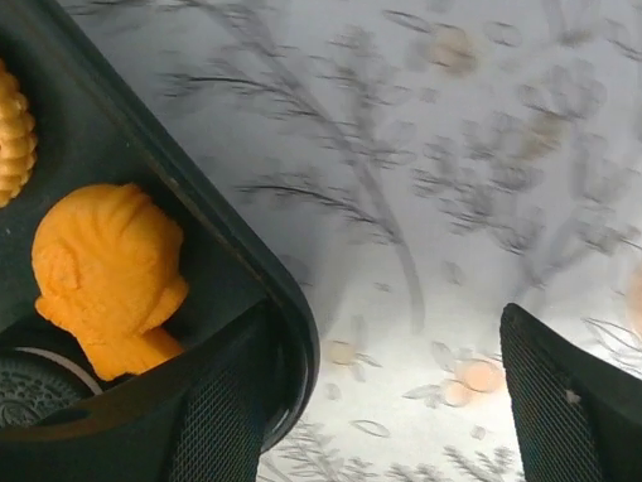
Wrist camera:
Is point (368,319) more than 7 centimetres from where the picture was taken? Yep.
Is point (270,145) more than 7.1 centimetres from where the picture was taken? Yep.
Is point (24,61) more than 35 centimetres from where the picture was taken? Nope.
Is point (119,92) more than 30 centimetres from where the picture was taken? Nope.
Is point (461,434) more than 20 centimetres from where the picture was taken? Nope.
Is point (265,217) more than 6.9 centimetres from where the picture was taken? Yep.
